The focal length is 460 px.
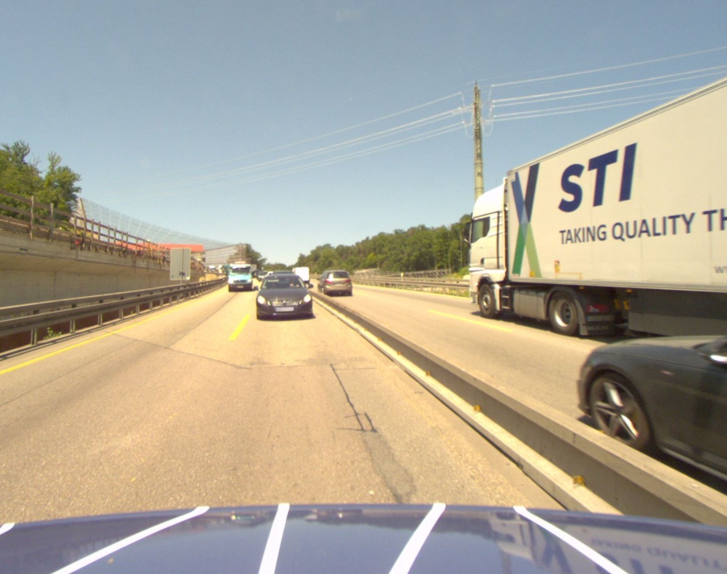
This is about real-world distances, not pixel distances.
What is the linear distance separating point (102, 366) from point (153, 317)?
9494 millimetres

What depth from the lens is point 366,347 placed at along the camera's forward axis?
9941 mm

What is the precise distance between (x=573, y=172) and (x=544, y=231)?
1.50m

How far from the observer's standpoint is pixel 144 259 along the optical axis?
3294cm

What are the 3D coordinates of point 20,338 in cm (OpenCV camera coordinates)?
(-715, 108, 849)

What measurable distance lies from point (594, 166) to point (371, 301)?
15.4 m

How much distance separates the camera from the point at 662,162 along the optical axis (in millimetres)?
7974

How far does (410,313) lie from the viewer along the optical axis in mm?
17656

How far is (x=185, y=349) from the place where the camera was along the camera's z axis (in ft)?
31.7

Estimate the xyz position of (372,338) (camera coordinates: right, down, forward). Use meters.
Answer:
(0.07, 1.05, 9.63)

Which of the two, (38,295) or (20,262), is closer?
(20,262)

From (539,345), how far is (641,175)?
3.91m

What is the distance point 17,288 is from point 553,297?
19.3 metres

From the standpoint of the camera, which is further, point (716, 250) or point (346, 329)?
point (346, 329)

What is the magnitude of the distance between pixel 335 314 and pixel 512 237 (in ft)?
20.0

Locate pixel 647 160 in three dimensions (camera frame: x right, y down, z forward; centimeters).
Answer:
(440, -204, 824)

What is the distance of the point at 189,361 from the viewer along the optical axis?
8346 millimetres

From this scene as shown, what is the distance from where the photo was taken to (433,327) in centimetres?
1376

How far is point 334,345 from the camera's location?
34.1ft

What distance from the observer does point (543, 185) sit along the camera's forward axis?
11.1 metres

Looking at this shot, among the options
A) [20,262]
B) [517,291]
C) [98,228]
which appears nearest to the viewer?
[517,291]

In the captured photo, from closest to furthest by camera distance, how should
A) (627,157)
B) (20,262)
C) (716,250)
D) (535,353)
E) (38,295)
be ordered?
(716,250) < (627,157) < (535,353) < (20,262) < (38,295)

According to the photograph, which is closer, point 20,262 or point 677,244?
point 677,244
